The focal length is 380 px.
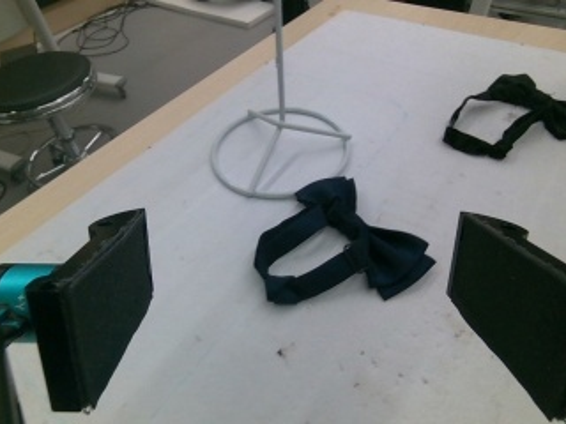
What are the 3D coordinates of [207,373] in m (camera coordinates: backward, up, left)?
(-0.239, -0.102, 0.048)

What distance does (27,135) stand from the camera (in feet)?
5.042

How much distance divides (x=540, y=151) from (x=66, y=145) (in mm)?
1224

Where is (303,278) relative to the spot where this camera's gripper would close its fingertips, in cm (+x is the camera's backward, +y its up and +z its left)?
(-15.3, -4.0, -1.0)

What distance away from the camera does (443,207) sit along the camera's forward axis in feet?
1.053

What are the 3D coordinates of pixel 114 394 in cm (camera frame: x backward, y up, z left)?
(-23.2, -11.4, 10.6)

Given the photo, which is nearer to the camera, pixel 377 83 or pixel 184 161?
pixel 184 161

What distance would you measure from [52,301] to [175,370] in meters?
0.204

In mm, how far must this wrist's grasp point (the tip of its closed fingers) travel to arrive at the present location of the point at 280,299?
160

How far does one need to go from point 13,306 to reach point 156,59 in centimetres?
209.7

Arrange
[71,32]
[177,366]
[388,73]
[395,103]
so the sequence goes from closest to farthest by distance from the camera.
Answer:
[177,366] < [395,103] < [388,73] < [71,32]

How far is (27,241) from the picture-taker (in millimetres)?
320

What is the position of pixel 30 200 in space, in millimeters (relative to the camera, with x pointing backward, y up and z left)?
(-380, 12, 262)

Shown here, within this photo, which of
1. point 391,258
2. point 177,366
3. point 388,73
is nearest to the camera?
point 177,366

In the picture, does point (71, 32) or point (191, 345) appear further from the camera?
point (71, 32)

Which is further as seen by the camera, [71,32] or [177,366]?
[71,32]

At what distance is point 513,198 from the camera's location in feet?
1.060

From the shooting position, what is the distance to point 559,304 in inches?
2.67

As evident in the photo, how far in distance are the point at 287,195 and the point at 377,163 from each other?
92 mm

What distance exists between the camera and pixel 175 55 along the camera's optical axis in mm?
1918

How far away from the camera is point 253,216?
0.325m

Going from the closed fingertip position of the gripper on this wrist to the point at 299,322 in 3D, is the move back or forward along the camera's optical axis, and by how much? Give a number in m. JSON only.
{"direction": "forward", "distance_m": 0.147}

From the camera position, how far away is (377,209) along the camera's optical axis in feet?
1.058

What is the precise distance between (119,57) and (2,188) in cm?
97.5

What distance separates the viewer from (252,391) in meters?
0.231

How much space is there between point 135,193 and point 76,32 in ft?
7.900

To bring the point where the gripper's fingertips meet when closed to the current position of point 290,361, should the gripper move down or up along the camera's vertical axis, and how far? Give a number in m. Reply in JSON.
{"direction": "down", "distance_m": 0.088}
